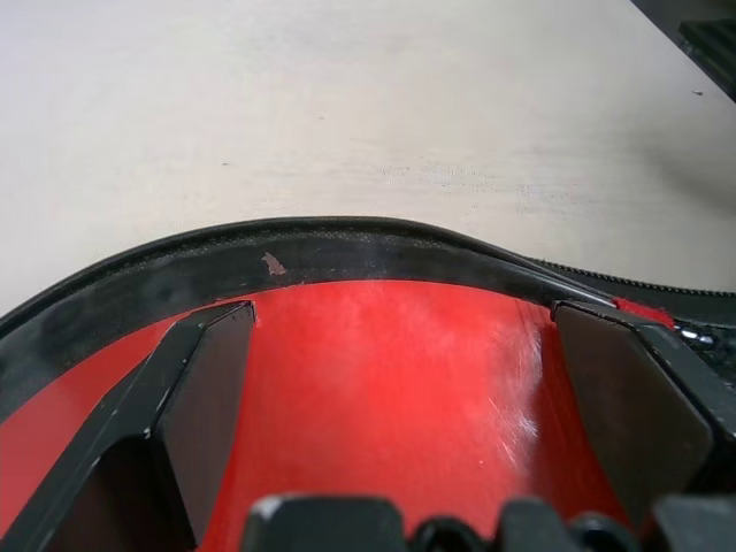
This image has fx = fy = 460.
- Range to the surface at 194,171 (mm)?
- 182 mm
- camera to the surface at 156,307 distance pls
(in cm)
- 12 cm
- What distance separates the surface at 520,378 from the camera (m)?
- 0.10 m
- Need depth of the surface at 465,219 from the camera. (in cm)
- 16 cm
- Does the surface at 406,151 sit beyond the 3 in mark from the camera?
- yes
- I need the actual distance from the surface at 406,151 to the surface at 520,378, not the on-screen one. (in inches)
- 4 in
